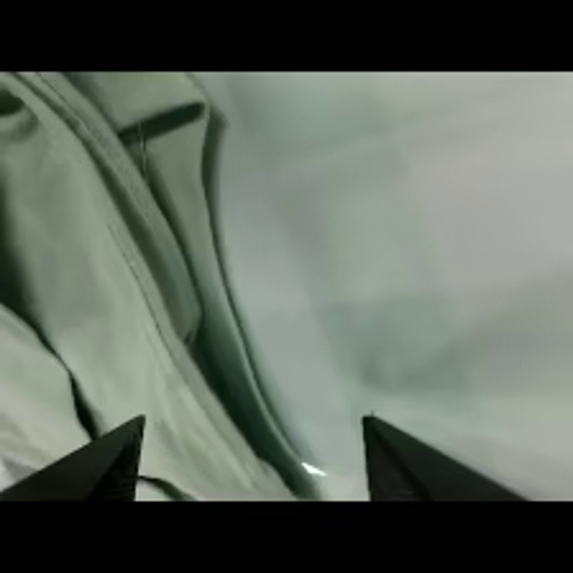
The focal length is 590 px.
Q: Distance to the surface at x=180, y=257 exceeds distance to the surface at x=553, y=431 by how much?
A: 48 mm
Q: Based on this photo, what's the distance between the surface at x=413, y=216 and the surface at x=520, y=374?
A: 49 mm
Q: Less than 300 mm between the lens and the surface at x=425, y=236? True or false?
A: true
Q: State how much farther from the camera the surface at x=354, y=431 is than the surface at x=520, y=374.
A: 42 mm
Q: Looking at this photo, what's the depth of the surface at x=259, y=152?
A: 163 mm
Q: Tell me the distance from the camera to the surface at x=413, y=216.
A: 146 mm
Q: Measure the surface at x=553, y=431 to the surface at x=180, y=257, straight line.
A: 123 mm
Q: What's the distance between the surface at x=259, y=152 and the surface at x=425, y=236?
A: 51 mm
